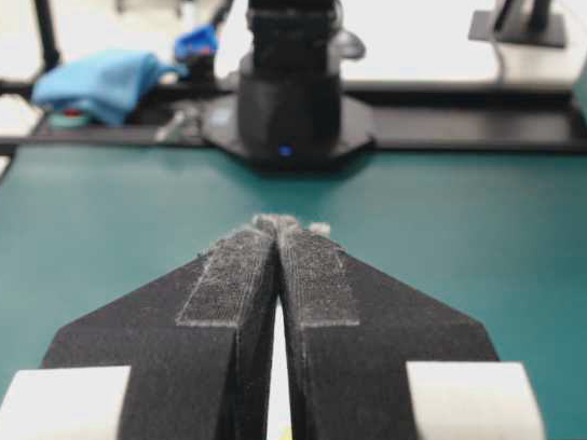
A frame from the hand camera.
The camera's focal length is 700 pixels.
camera-to-point (152, 252) distance - 64.3 cm
camera-to-point (114, 200) distance - 72.0 cm
camera-to-point (460, 114) distance - 91.3 cm
camera-to-point (2, 260) distance - 62.7 cm
camera-to-point (536, 313) distance - 58.6 cm
camera-to-point (295, 37) distance - 69.3 cm
point (382, 96) depth - 94.2 cm
